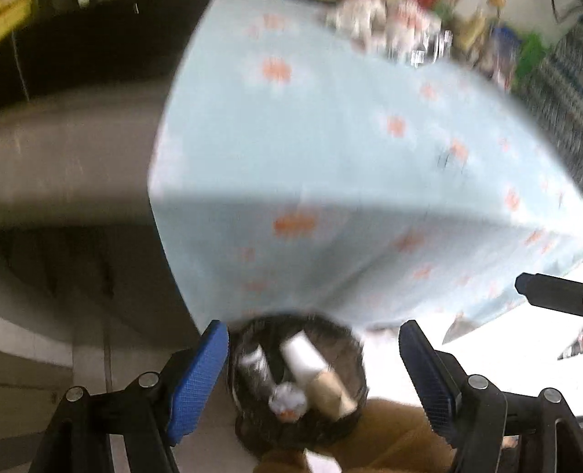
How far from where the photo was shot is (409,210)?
16.7 centimetres

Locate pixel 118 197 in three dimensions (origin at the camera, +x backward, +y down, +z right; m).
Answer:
(-0.120, -0.020, -0.086)

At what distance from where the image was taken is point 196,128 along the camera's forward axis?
0.14m

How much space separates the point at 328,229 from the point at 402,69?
250 mm

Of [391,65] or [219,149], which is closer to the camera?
[219,149]

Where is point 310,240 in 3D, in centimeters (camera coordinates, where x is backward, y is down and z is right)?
(-19.1, 0.2, 1.3)

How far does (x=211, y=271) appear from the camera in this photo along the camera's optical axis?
0.715 feet

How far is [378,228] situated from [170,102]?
159mm

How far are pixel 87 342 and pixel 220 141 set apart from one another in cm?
96.3

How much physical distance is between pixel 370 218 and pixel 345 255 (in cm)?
6.1

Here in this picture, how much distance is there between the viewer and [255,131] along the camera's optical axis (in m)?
0.16

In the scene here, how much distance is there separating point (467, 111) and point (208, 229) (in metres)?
0.34

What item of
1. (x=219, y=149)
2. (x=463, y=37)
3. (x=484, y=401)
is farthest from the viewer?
(x=463, y=37)

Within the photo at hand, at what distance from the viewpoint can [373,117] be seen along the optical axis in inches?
7.79

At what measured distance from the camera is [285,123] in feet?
0.54

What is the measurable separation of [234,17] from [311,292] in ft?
1.11

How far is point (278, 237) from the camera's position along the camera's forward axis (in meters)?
0.18

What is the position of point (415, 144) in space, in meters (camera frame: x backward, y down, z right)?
(-0.198, -0.073, 0.095)

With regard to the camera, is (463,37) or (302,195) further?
(463,37)

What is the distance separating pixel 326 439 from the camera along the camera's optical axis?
0.39 meters

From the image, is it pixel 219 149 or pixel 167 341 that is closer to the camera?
pixel 219 149

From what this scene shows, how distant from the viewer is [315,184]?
0.15 meters

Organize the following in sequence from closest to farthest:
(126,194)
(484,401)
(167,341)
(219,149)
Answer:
(484,401), (126,194), (219,149), (167,341)
